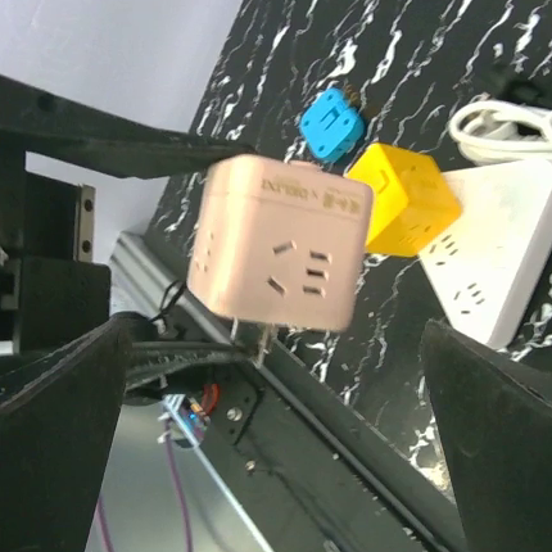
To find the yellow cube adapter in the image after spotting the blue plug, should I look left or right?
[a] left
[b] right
b
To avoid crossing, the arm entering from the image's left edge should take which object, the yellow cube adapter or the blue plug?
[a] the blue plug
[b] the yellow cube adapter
a
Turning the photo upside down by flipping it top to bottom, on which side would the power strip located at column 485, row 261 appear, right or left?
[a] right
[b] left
a
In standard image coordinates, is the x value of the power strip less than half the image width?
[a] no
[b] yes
a
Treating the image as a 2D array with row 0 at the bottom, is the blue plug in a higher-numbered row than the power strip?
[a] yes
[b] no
a
